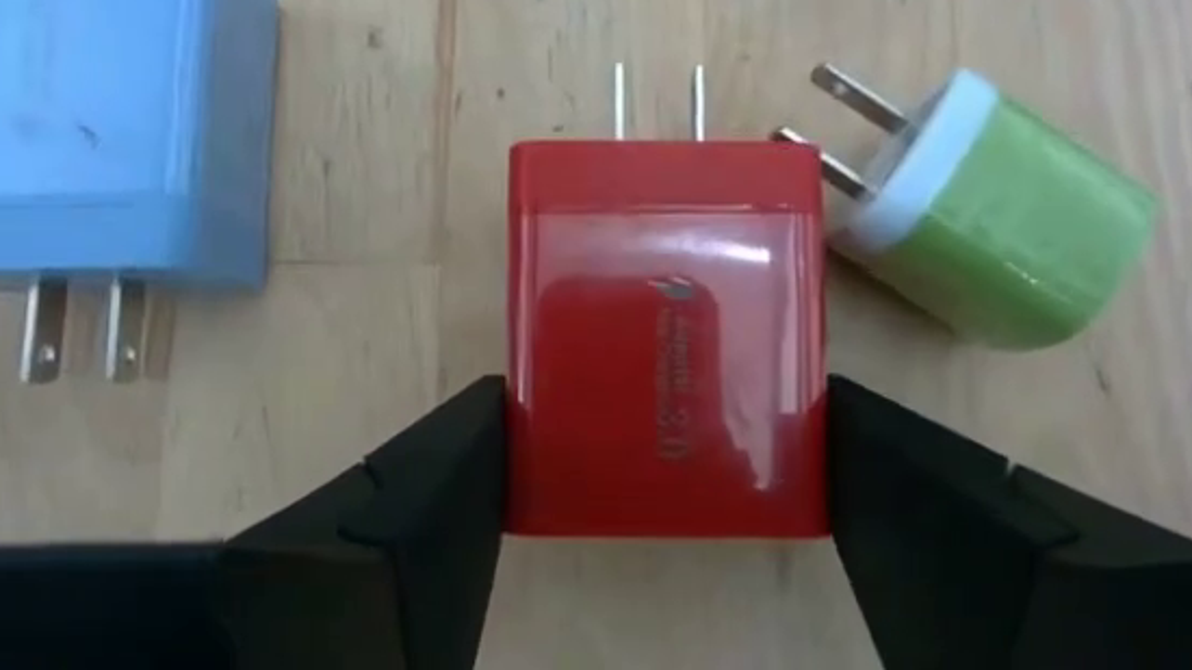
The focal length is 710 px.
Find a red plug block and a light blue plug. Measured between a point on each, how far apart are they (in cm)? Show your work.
Red plug block: at (666, 228), depth ≈ 9.6 cm
Light blue plug: at (89, 94), depth ≈ 9.7 cm
Offset across the image ≈ 8.2 cm
Depth offset = 9.7 − 9.6 = 0.1 cm
Distance = √(offset across the image² + depth offset²) = √(8.2² + 0.1²) = 8.2 cm
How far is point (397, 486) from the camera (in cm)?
6.9
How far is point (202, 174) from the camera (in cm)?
10.3
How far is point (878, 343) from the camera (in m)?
0.122
